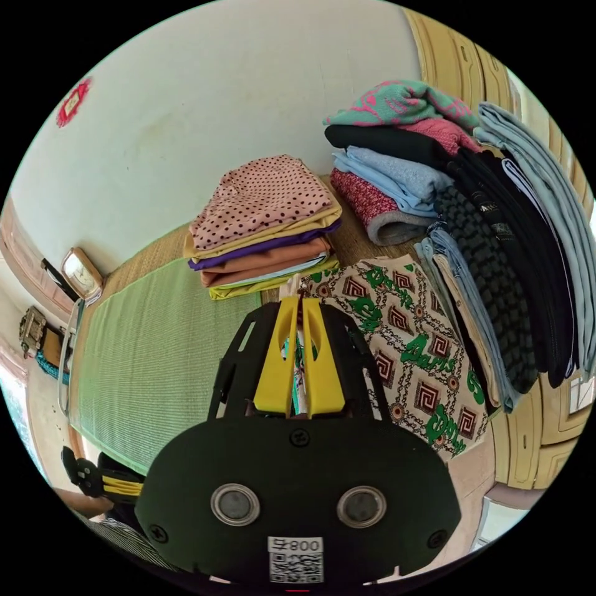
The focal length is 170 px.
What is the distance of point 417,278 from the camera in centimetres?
30.4

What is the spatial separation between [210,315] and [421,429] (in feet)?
1.742

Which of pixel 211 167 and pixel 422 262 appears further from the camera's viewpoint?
pixel 211 167

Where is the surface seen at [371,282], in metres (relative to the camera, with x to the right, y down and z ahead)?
(0.134, -0.030, 0.304)

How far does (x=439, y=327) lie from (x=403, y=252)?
0.254 m

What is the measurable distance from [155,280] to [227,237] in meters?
0.553

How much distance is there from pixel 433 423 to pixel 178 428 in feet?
1.769

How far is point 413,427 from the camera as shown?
0.573 feet

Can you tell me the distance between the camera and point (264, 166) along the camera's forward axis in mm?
451

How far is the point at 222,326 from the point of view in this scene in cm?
42.7

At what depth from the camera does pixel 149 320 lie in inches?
19.49

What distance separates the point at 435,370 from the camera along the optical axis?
217 millimetres

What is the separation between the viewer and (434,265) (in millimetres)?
346

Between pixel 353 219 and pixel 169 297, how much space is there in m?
0.683

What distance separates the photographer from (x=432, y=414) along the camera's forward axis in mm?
179

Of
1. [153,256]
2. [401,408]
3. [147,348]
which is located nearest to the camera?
[401,408]

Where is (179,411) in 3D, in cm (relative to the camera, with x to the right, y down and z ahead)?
(-30.1, 28.3, 32.6)

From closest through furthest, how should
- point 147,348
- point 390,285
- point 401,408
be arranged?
1. point 401,408
2. point 390,285
3. point 147,348

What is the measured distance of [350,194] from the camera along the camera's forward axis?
0.462 m

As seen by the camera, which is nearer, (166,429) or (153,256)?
(166,429)

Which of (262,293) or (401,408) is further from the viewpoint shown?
(262,293)

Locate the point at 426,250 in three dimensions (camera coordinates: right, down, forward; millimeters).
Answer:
(327, -124, 365)

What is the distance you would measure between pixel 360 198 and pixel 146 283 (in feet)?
2.908
